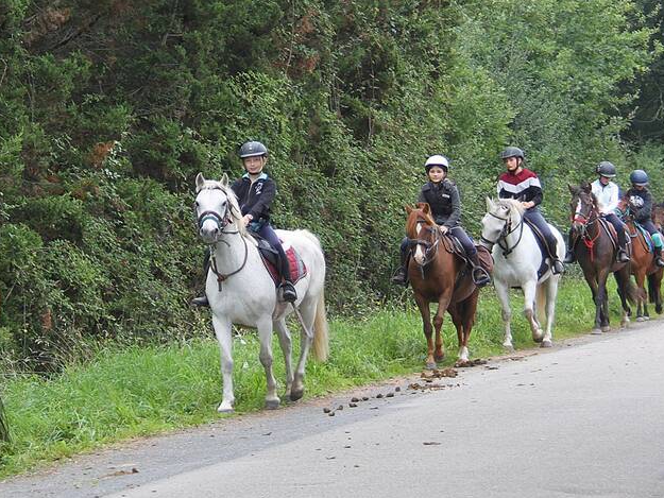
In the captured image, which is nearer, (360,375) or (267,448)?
(267,448)

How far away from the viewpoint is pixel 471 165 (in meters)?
26.8

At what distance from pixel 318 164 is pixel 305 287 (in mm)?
8837

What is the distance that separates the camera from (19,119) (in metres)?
14.6

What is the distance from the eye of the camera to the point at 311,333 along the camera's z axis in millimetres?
13989

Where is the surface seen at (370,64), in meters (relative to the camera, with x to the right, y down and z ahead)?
(0.76, -3.67, 24.03)

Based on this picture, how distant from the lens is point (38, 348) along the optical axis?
590 inches

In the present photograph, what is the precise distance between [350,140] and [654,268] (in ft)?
25.3

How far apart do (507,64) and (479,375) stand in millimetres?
18215

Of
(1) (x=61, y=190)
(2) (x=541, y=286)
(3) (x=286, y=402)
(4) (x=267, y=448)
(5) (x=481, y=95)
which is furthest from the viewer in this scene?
(5) (x=481, y=95)

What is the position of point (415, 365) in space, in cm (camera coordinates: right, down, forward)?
(117, 163, 1686)

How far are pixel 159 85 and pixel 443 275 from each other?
5121 mm

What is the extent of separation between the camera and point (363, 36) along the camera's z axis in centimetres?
2322

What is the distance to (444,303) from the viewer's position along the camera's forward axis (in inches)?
657

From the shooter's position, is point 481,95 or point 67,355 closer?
point 67,355

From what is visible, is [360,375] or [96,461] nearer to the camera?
[96,461]

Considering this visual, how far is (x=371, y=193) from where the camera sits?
22679mm

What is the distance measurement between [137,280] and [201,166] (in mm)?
2370

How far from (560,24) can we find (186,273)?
2070 cm

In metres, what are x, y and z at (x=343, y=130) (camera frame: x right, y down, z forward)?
(0.22, -2.22, 22.56)

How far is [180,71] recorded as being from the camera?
17.7 metres

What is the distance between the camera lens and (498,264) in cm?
1935

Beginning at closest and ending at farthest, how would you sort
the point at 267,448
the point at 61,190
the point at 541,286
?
1. the point at 267,448
2. the point at 61,190
3. the point at 541,286
